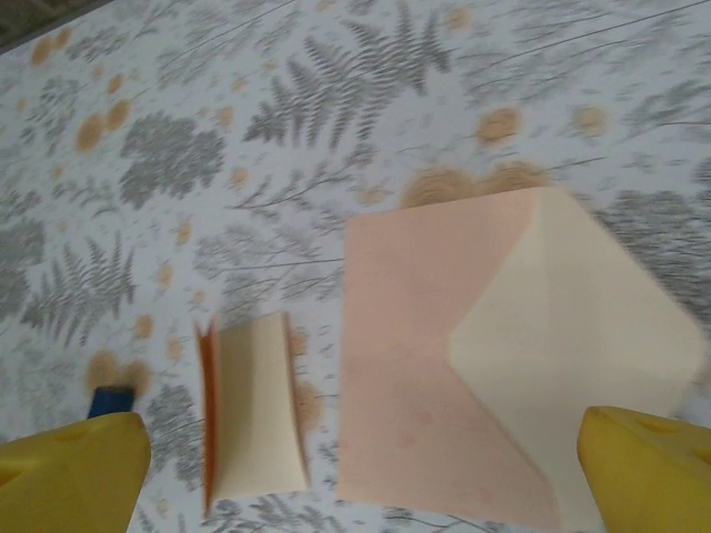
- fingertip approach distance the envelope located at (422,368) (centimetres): 11.7
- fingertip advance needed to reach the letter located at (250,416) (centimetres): 13.8
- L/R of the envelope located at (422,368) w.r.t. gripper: right
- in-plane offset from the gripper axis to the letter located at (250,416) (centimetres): 6.8 left; 13.0 down
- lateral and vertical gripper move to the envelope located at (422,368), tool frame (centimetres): 3.4 right; 7.5 down
